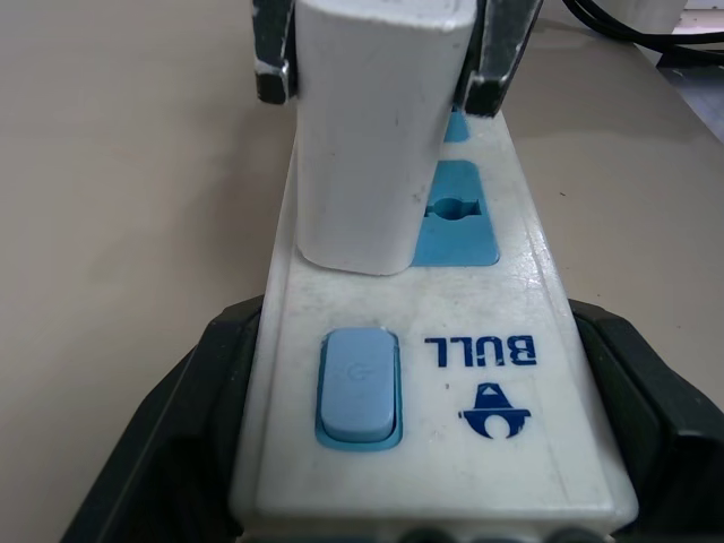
Query: What's the camera depth reading for the white charger seen at (380, 130), in cm? Answer in JSON.
Result: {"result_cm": 6.5}
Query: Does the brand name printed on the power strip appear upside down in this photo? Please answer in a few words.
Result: Yes, it appears upside down.
Query: What's the depth of the power strip seen at (514, 329) in this frame, in cm? Answer in JSON.
Result: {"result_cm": 7.7}
Query: the depth at the spot at (369, 109), in cm? Answer in JSON.
Result: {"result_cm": 6.3}
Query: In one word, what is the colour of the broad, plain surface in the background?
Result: Beige
Query: Where along the depth axis is the switch seen at (359, 385), counting from the camera, in cm? Answer in JSON.
Result: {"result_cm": 6.9}
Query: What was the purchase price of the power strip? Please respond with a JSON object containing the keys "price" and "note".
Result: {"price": null, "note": "The purchase price cannot be determined from the photo."}
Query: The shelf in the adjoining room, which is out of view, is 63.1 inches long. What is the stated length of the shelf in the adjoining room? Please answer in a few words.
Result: It is 63.1 inches.
